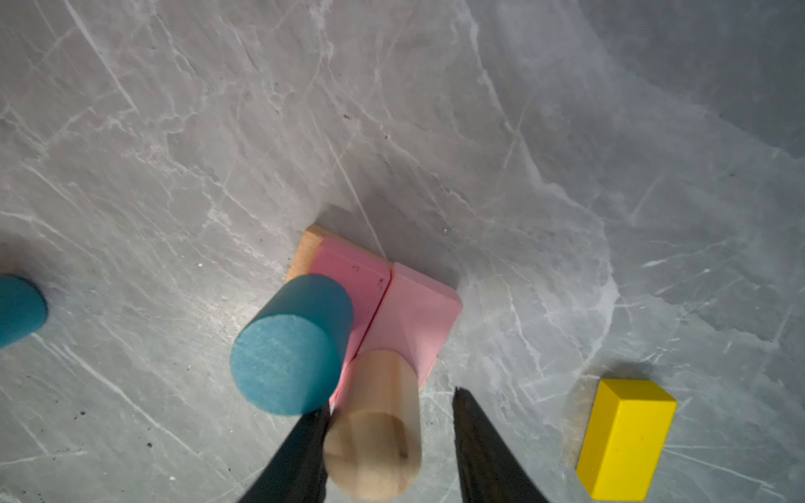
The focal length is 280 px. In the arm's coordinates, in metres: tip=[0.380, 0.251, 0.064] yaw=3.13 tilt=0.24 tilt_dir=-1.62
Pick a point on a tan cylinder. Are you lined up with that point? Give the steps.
Tan cylinder: pixel (373, 441)
Where the gripper would land: (390, 404)
Offset right in the image ≈ -0.005 m
Offset up in the image ≈ 0.000 m
Image right, in the arm's axes = (cos(yaw), sin(yaw)) = (cos(3.13), sin(3.13)) = (-1.000, 0.012)
Image up, in the arm's axes = (-sin(yaw), cos(yaw)) = (-0.012, -1.000)
Move = offset right × image right + offset up × image up = -0.005 × (-1.000, 0.012) + 0.000 × (-0.012, -1.000) = (0.005, 0.000) m
Target = tip + move = (0.380, 0.251) + (0.005, 0.000) = (0.385, 0.251) m
Length of the move = √(0.005² + 0.000²) = 0.005 m
Lined up (within 0.02 m)? 0.005 < 0.02, so yes
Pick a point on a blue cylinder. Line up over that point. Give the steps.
Blue cylinder: pixel (289, 348)
Where the gripper would land: (390, 404)
Offset right in the image ≈ -0.027 m
Offset up in the image ≈ 0.028 m
Image right, in the arm's axes = (cos(yaw), sin(yaw)) = (cos(3.13), sin(3.13)) = (-1.000, 0.012)
Image up, in the arm's axes = (-sin(yaw), cos(yaw)) = (-0.012, -1.000)
Move = offset right × image right + offset up × image up = -0.027 × (-1.000, 0.012) + 0.028 × (-0.012, -1.000) = (0.027, -0.028) m
Target = tip + move = (0.380, 0.251) + (0.027, -0.028) = (0.407, 0.223) m
Length of the move = √(0.027² + (-0.028)²) = 0.039 m
Lined up already (within 0.02 m)? 0.039 ≥ 0.02, so no
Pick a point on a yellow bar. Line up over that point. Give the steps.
Yellow bar: pixel (633, 409)
Where the gripper would land: (390, 404)
Offset right in the image ≈ 0.120 m
Offset up in the image ≈ -0.036 m
Image right, in the arm's axes = (cos(yaw), sin(yaw)) = (cos(3.13), sin(3.13)) = (-1.000, 0.012)
Image up, in the arm's axes = (-sin(yaw), cos(yaw)) = (-0.012, -1.000)
Move = offset right × image right + offset up × image up = 0.120 × (-1.000, 0.012) + (-0.036) × (-0.012, -1.000) = (-0.120, 0.037) m
Target = tip + move = (0.380, 0.251) + (-0.120, 0.037) = (0.260, 0.288) m
Length of the move = √((-0.120)² + 0.037²) = 0.126 m
Lined up already (within 0.02 m)? 0.126 ≥ 0.02, so no
